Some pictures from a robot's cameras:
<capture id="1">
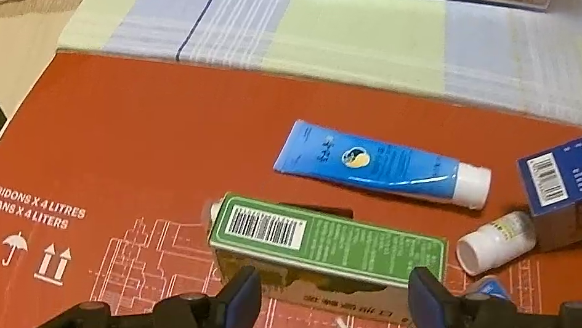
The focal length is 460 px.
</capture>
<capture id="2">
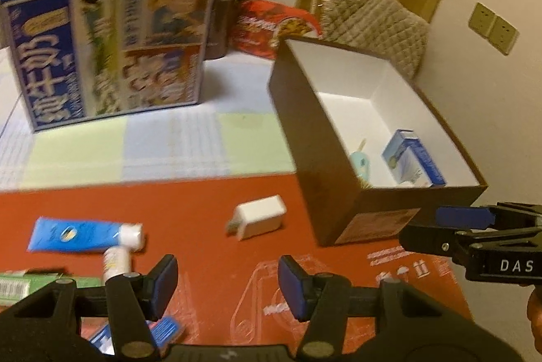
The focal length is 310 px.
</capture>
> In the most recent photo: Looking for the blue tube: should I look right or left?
left
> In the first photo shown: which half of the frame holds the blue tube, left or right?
right
